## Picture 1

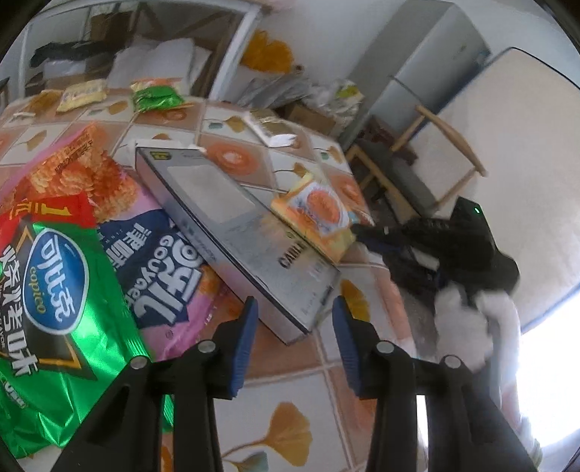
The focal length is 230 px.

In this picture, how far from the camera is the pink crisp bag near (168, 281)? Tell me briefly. That's 5.2 inches.
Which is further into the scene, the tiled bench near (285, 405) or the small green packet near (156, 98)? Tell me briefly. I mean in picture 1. My answer is the small green packet.
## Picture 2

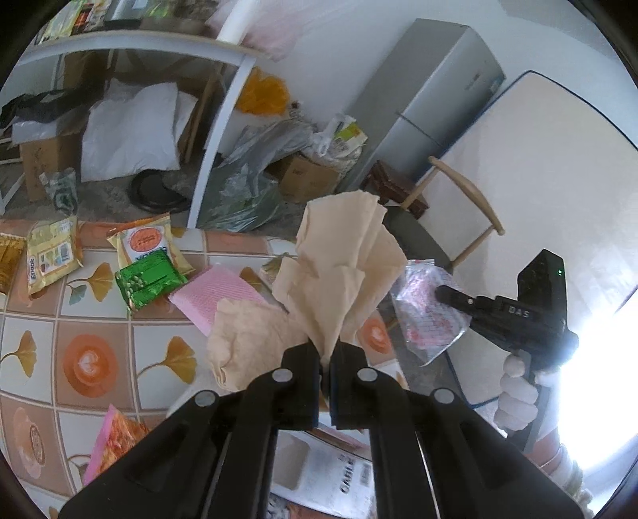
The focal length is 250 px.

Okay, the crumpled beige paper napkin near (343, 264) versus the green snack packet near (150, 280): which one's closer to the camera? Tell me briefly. The crumpled beige paper napkin is nearer.
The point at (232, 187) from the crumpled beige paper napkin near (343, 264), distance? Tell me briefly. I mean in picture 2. Best guess: 39.4 inches.
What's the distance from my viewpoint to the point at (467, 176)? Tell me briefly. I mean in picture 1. About 30.3 inches.
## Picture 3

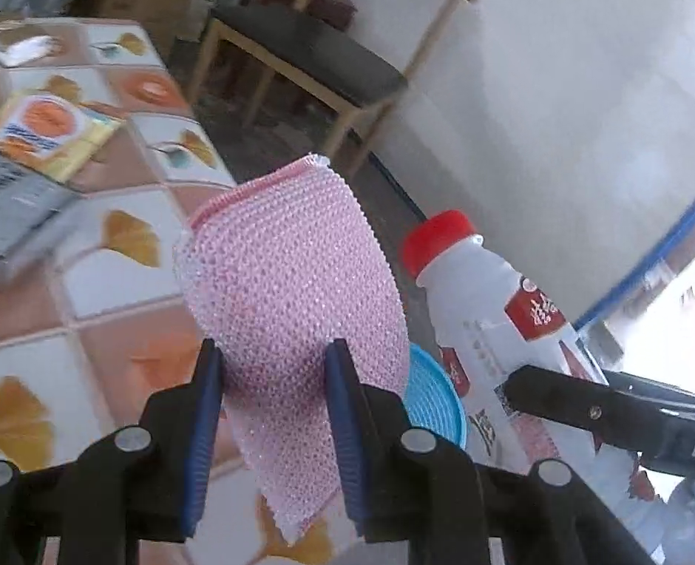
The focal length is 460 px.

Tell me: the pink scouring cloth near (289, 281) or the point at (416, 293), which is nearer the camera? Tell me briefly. That would be the pink scouring cloth near (289, 281).
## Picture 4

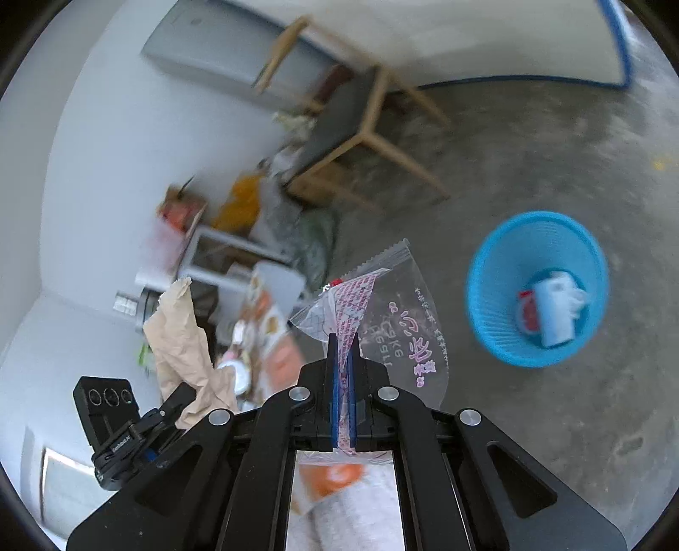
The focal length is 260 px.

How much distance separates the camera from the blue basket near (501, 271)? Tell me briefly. 16.1 inches or so.
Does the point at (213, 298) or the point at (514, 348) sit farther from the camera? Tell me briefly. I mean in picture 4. The point at (213, 298) is further.
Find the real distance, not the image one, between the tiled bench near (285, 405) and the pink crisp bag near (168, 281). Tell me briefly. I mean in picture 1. The distance is about 4.5 inches.
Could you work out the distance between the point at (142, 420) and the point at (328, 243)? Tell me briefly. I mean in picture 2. About 9.1 inches apart.
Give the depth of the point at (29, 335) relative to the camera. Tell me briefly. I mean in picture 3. Approximately 7.4 inches.
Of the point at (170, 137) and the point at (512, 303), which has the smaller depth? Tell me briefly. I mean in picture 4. The point at (512, 303) is nearer.
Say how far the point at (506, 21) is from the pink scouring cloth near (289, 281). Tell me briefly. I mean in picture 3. I'd say 52.8 inches.
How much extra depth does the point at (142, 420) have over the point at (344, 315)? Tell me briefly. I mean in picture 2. 2.0 inches.
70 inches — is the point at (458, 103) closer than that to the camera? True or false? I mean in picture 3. True
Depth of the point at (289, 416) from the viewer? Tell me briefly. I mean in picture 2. Close to 2.6 inches.
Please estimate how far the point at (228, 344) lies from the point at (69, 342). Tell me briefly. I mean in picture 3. Looks like 5.7 inches.
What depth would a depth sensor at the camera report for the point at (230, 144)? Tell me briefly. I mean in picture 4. Looks like 69.7 inches.
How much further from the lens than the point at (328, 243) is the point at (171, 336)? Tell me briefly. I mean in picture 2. Looks like 4.3 inches.
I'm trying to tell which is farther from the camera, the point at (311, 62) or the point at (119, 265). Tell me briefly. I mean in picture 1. That would be the point at (311, 62).
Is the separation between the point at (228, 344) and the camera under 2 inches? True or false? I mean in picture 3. False
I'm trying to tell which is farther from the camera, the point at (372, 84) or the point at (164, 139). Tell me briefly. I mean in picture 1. It would be the point at (372, 84).
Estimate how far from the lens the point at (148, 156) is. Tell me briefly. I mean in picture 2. Close to 35.7 inches.
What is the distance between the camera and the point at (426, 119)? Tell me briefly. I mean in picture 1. I'd say 53.5 inches.
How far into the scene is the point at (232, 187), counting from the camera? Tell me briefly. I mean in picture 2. The point at (232, 187) sits about 38.0 inches away.
